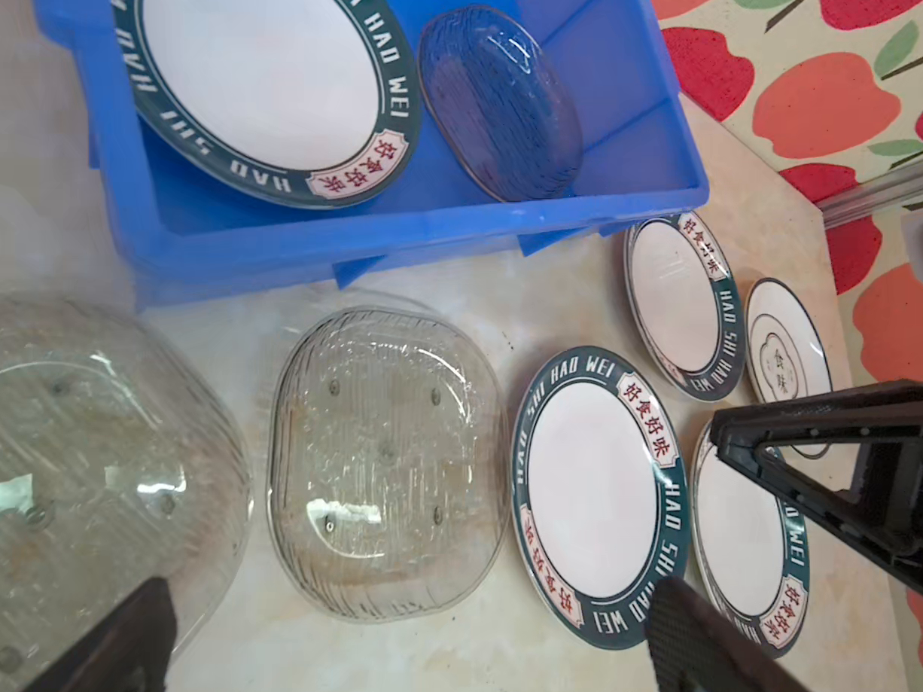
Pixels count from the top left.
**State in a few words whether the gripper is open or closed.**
It is open.

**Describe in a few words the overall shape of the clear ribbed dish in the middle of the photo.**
Square with rounded corners

**How far is the blue plastic bin @ 407,236 from where the fingertips are?**
Approx. 13.1 cm.

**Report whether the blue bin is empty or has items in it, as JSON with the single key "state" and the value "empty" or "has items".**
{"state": "has items"}

